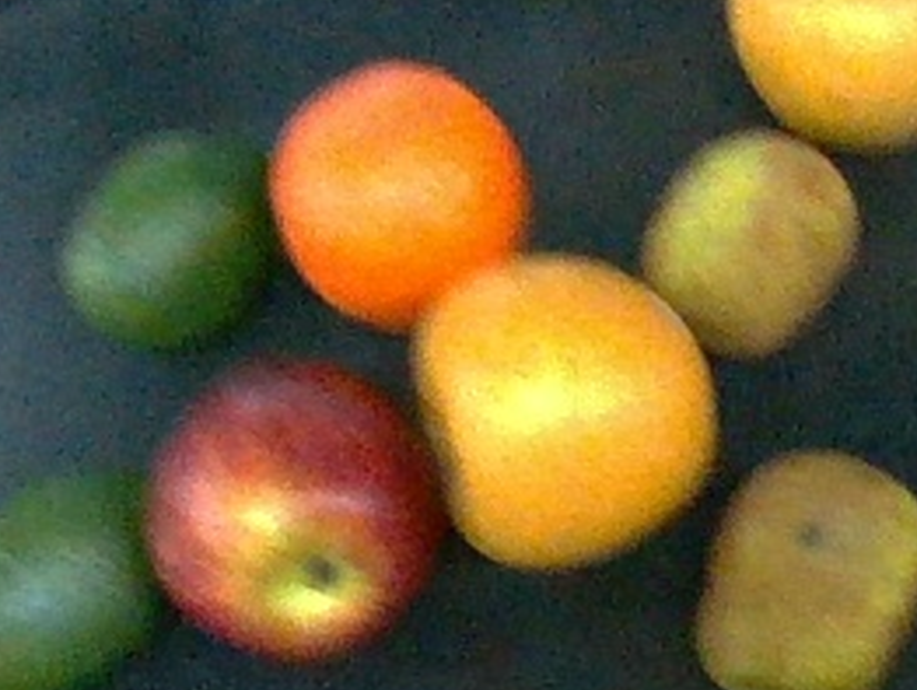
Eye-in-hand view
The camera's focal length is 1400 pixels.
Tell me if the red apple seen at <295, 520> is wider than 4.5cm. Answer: yes
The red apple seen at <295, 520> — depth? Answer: The camera is 0.361m from the red apple seen at <295, 520>.
